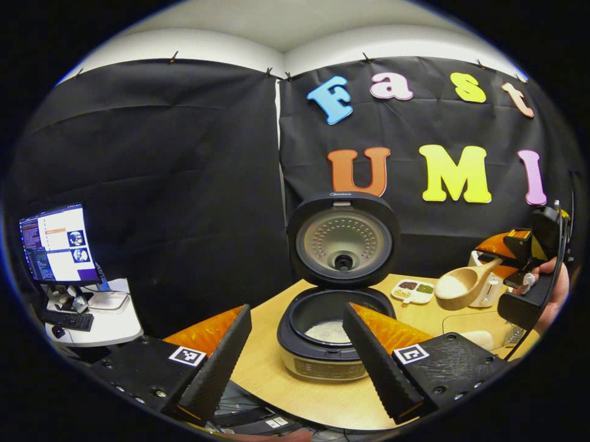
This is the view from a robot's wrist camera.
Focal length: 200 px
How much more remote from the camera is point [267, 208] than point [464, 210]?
44.5 centimeters
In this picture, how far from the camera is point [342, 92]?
83.9 centimeters
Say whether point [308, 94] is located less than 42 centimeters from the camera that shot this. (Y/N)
N
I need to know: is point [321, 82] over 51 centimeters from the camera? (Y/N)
Y
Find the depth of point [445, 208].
63.4 centimeters
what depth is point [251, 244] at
98.8 centimeters
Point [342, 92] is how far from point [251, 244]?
107.5 centimeters
